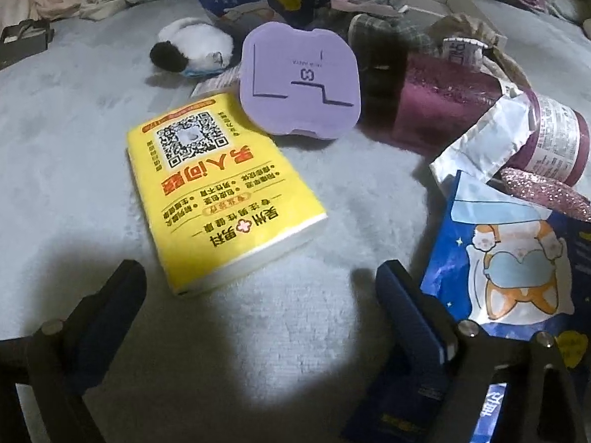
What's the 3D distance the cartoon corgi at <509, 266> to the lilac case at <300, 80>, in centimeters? 12.7 cm
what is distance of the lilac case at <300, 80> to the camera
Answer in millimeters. 145 mm
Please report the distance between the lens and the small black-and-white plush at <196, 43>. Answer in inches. 7.7 in
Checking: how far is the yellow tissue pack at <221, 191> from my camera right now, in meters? 0.120 m
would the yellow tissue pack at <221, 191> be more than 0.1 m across no
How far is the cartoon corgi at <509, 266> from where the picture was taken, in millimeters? 88 mm
